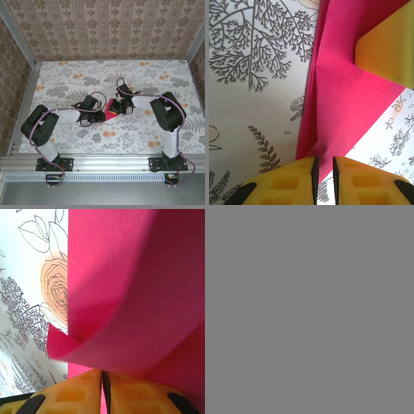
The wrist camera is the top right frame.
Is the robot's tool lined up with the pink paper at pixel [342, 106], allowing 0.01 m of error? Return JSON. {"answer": false}
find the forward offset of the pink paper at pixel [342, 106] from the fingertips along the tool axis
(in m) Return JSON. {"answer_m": 0.018}
